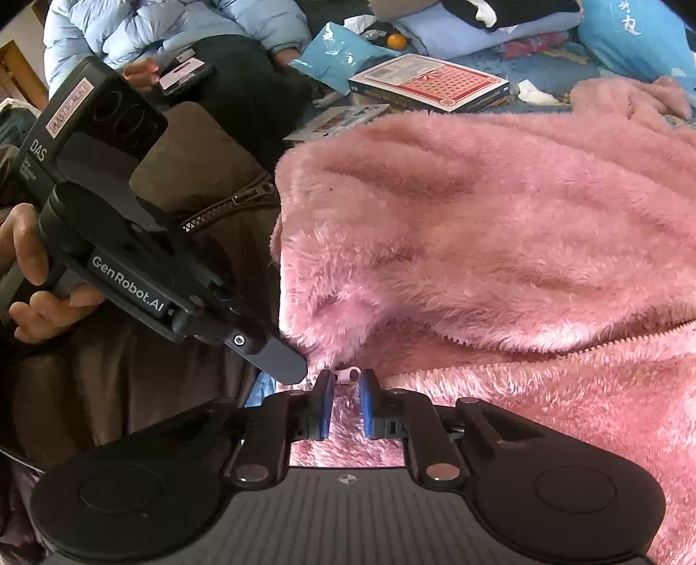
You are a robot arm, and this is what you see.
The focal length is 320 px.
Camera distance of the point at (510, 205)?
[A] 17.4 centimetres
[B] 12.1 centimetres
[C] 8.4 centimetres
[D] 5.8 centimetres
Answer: [A] 17.4 centimetres
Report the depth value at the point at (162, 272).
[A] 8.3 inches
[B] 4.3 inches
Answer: [B] 4.3 inches
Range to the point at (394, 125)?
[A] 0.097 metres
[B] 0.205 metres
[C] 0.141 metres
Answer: [B] 0.205 metres
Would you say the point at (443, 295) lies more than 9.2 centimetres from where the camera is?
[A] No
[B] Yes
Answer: [B] Yes
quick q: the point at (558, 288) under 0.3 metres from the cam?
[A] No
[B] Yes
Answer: [B] Yes
